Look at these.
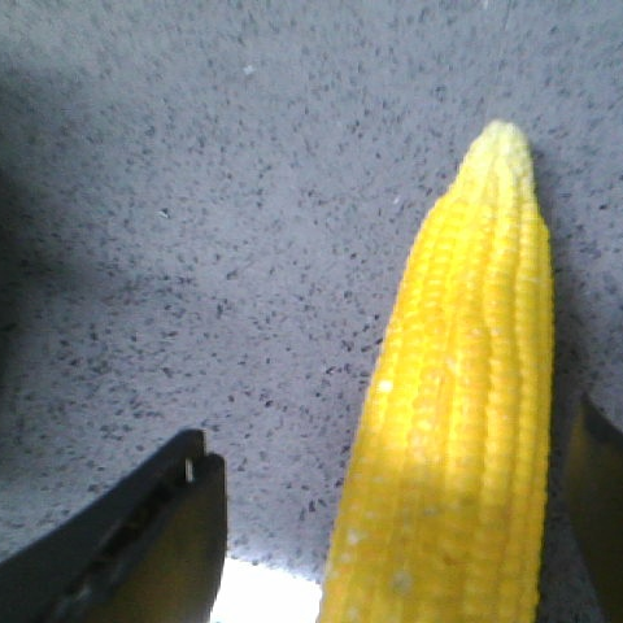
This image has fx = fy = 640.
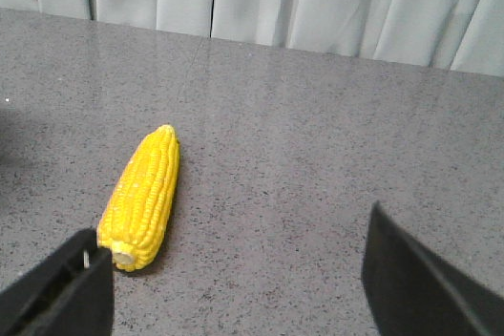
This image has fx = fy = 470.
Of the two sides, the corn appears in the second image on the left.
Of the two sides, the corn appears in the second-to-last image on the right.
